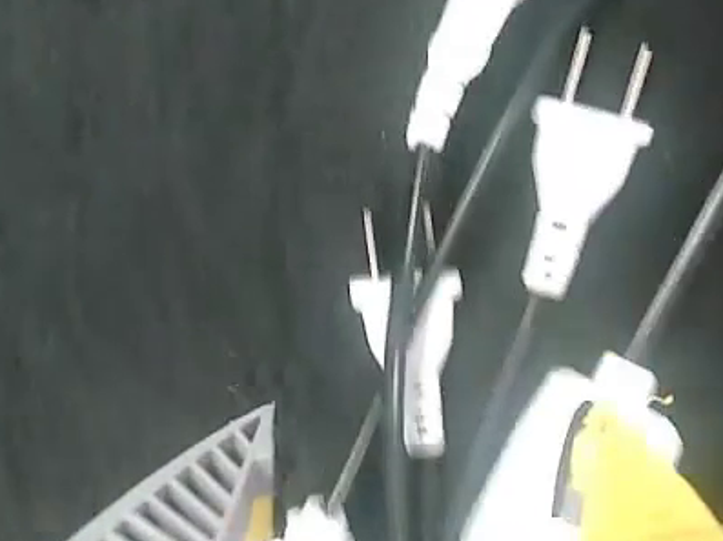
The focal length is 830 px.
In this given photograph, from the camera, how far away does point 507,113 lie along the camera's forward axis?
16.8 cm

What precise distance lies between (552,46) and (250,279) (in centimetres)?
7.7

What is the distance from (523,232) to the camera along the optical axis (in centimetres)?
17.1

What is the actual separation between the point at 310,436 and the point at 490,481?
0.040 m

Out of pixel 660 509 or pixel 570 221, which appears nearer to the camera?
pixel 660 509

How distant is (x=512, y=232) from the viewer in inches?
6.73

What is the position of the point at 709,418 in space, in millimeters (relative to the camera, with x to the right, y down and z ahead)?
(73, 31, 173)

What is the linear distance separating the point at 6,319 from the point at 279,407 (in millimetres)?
62

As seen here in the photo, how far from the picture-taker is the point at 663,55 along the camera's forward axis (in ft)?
0.548

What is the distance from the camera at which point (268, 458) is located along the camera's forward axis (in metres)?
0.117

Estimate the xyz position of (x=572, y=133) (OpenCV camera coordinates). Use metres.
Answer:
(0.042, -0.027, 0.167)

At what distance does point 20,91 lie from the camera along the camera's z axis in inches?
6.87

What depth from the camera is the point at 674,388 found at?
173 millimetres

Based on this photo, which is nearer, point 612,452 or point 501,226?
point 612,452

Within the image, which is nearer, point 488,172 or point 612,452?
point 612,452

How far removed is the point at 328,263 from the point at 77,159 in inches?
2.22

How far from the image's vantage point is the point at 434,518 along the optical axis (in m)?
0.177

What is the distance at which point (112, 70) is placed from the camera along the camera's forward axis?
173mm

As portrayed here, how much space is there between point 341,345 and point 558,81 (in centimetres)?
6.9

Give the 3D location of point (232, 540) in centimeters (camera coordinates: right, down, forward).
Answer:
(-1.6, 3.4, 10.2)

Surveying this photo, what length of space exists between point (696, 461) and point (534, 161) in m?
0.073
